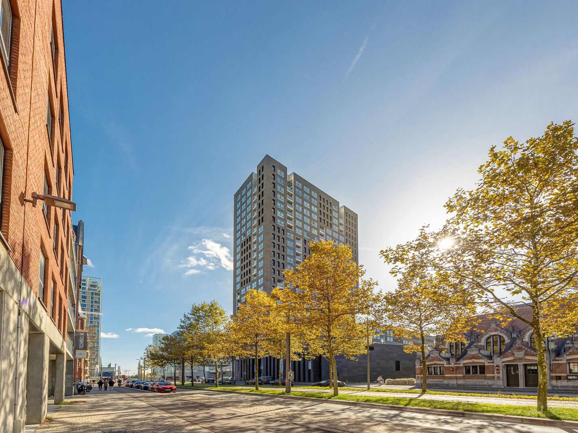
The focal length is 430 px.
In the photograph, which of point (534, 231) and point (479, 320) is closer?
point (534, 231)

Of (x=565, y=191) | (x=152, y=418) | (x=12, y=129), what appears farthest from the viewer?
(x=152, y=418)

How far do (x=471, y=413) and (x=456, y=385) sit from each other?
3942 cm

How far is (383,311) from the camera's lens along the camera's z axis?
35.6m

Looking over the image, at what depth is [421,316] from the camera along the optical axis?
1352 inches

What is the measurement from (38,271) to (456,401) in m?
21.1

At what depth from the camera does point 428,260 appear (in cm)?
1974

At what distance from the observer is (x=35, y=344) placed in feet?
55.1

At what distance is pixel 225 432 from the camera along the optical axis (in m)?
13.6

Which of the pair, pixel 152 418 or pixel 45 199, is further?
pixel 152 418

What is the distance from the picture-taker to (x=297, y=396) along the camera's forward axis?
3016 cm

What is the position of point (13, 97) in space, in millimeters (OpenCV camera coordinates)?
(-6591, -2855, 10155)

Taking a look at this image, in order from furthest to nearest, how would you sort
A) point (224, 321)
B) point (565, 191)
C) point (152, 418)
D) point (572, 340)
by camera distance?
point (224, 321) > point (572, 340) > point (152, 418) > point (565, 191)

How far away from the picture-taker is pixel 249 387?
51.4 meters

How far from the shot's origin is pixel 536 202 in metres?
17.5

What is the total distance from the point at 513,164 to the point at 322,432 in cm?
1270

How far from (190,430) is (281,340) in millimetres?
31134

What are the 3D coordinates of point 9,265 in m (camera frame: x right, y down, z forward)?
(-6.48, 1.14, 9.82)

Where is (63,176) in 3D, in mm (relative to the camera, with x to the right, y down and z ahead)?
(-13167, -2355, 24873)

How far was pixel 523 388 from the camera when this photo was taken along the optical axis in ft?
146

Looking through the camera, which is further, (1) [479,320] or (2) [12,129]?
(1) [479,320]

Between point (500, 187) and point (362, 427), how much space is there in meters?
11.0

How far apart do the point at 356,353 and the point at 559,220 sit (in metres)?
36.6
